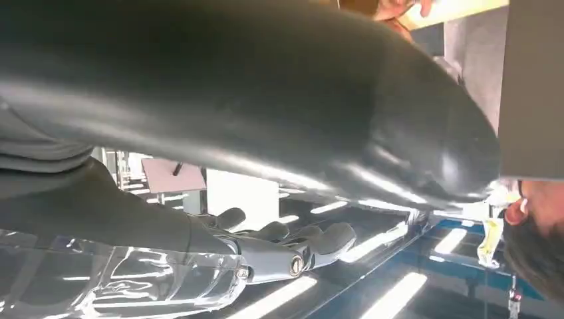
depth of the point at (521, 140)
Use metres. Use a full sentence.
Measured from the camera, the point at (521, 140) is 0.255m away.

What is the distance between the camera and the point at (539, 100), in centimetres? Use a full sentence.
Along the camera's viewing axis, the point at (539, 100) is 25.1cm out.

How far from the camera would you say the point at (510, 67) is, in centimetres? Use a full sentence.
Looking through the camera, the point at (510, 67) is about 26.6cm away.

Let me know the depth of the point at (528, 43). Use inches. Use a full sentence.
The distance from the camera to the point at (528, 43) is 10.3in.

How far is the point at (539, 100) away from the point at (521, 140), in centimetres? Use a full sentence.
Measured in 3D, the distance from the point at (539, 100) to the point at (521, 140) is 3.7cm.

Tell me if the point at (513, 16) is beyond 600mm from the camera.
no

